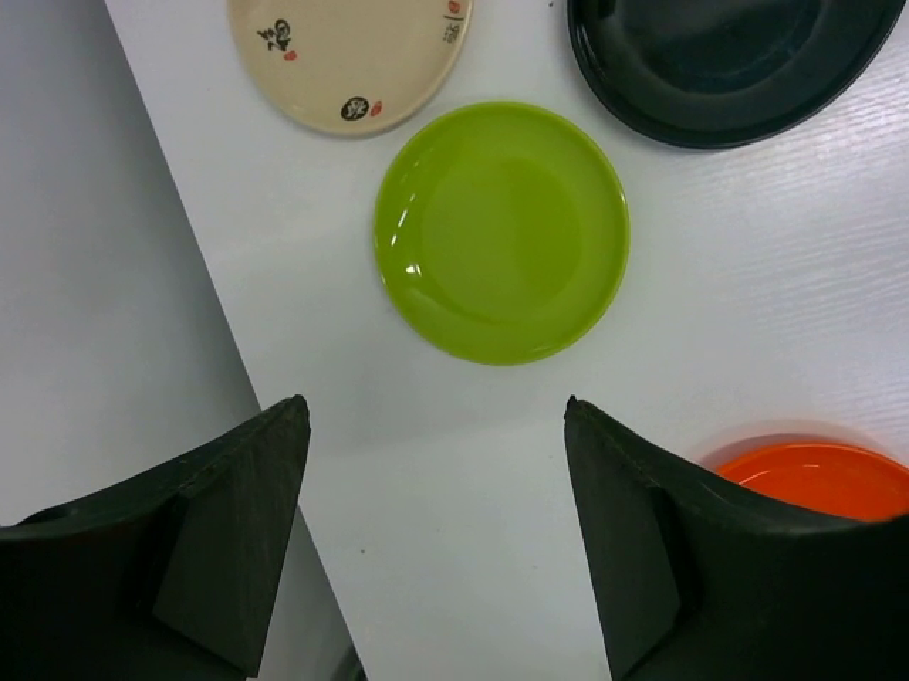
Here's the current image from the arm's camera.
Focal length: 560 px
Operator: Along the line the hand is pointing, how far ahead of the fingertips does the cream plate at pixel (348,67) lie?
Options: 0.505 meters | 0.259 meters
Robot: 0.259 meters
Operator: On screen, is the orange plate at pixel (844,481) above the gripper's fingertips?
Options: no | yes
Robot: no
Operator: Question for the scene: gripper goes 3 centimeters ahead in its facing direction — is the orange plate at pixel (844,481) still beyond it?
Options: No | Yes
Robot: Yes
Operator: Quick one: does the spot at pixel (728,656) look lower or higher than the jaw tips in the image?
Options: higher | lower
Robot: lower
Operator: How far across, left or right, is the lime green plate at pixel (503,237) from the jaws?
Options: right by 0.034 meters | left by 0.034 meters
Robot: right by 0.034 meters
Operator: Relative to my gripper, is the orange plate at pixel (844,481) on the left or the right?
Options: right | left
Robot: right
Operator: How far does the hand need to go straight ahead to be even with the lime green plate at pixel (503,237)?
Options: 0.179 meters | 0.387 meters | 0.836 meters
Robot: 0.179 meters
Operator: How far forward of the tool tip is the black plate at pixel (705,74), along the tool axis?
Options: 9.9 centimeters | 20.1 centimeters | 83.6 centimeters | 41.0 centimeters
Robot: 20.1 centimeters
